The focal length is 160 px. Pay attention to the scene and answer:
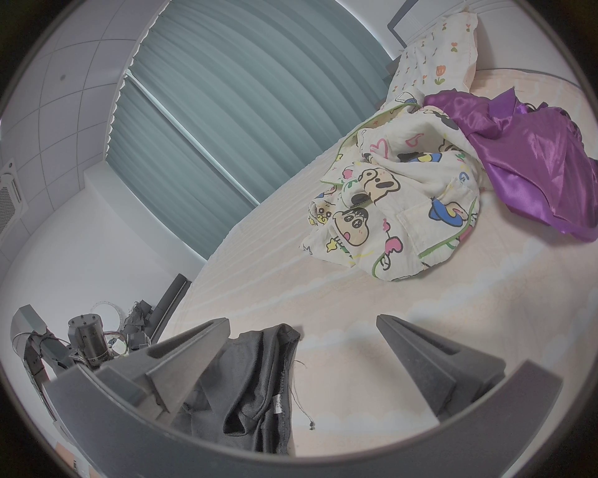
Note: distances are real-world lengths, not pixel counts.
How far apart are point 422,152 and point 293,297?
9.45 inches

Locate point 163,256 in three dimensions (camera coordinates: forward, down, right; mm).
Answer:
(2014, 269, -2067)

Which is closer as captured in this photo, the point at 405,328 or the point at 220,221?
the point at 405,328

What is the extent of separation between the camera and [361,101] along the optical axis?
0.993 m

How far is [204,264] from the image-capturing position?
243.5 centimetres

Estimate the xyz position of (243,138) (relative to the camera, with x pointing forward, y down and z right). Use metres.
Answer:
(1.297, -0.931, -0.512)

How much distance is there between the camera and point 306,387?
0.393 feet

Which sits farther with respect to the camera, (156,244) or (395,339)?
(156,244)

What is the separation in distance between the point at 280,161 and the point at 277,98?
1.807ft

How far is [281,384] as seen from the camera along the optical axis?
0.132 meters

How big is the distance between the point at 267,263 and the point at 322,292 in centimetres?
21.2

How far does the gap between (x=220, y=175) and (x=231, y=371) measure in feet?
5.868

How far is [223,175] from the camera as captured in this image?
1.546 metres

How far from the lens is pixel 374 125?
0.625ft

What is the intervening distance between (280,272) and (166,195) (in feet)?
7.782

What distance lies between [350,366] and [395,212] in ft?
0.443

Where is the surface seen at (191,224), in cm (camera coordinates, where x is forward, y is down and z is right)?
(204.0, -20.6, -152.3)

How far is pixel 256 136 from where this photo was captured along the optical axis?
127.9cm

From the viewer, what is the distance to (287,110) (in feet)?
3.664

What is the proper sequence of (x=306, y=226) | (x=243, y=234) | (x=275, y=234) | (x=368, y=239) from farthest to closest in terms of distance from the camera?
(x=243, y=234), (x=275, y=234), (x=306, y=226), (x=368, y=239)

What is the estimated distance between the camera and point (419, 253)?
109 millimetres

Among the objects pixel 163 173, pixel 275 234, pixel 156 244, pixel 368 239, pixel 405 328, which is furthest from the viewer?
pixel 156 244

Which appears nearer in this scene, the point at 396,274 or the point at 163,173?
the point at 396,274
